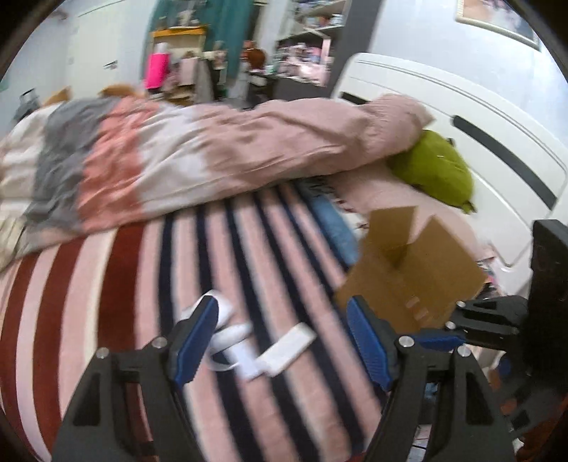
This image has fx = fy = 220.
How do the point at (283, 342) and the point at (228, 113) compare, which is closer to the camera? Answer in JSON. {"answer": "point at (283, 342)"}
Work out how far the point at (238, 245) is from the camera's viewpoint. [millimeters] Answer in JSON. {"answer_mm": 410}
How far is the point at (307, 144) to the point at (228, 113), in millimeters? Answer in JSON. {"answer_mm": 292}
